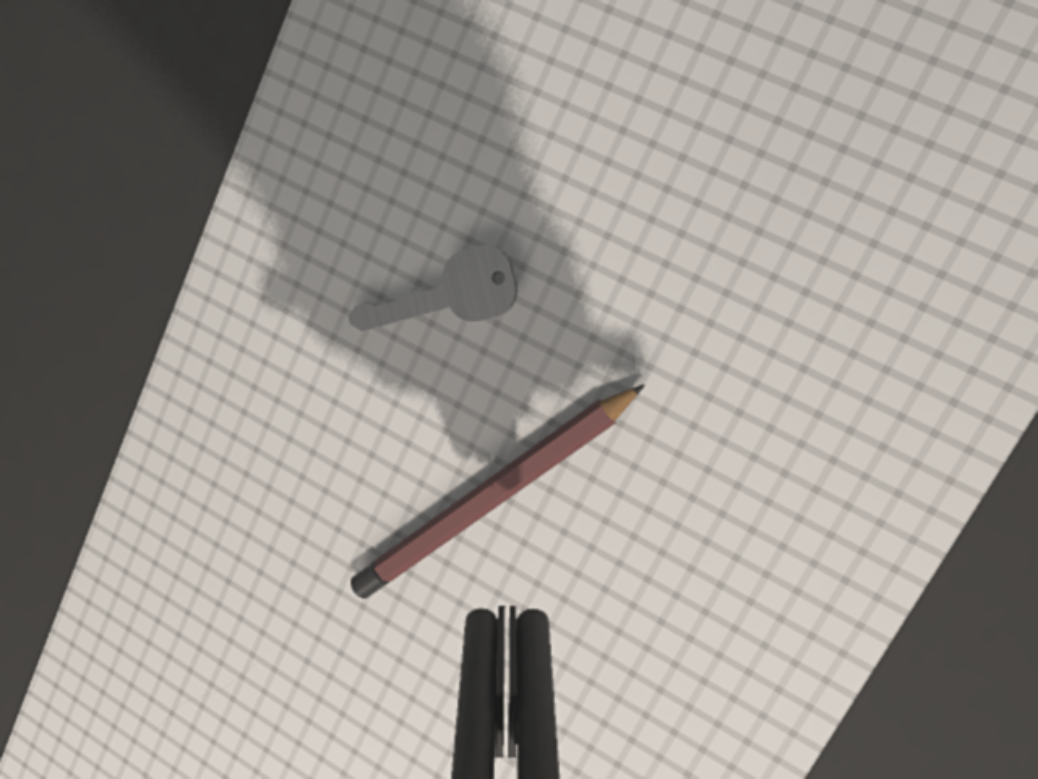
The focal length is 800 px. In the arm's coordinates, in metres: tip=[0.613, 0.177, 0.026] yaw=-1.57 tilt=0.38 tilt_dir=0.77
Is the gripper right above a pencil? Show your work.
Pencil: at (492, 492)
Spot straight below the gripper: (560, 559)
Gap right in the picture: about -0.019 m
Gap up in the picture: about 0.020 m
Picture right, in the arm's axes = (cos(yaw), sin(yaw)) = (cos(-1.57), sin(-1.57)) = (0.001, -1.000)
Picture up, in the arm's axes = (-sin(yaw), cos(yaw)) = (1.000, 0.001)
Move = gap right * picture right + gap up * picture up = -0.019 * (0.001, -1.000) + 0.020 * (1.000, 0.001) = (0.020, 0.019) m
Target = tip + move = (0.613, 0.177) + (0.020, 0.019) = (0.633, 0.196) m
Distance to move = sqrt(0.020^2 + 0.019^2) = 0.028 m
Lined up (within 0.02 m)? 0.028 >= 0.02, so no
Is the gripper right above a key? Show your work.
Key: at (454, 292)
Spot straight below the gripper: (560, 559)
Gap right in the picture: about -0.031 m
Gap up in the picture: about 0.076 m
Picture right, in the arm's axes = (cos(yaw), sin(yaw)) = (cos(-1.57), sin(-1.57)) = (0.001, -1.000)
Picture up, in the arm's axes = (-sin(yaw), cos(yaw)) = (1.000, 0.001)
Move = gap right * picture right + gap up * picture up = -0.031 * (0.001, -1.000) + 0.076 * (1.000, 0.001) = (0.076, 0.031) m
Target = tip + move = (0.613, 0.177) + (0.076, 0.031) = (0.689, 0.208) m
Distance to move = sqrt(0.076^2 + 0.031^2) = 0.082 m
Lined up (within 0.02 m)? 0.082 >= 0.02, so no
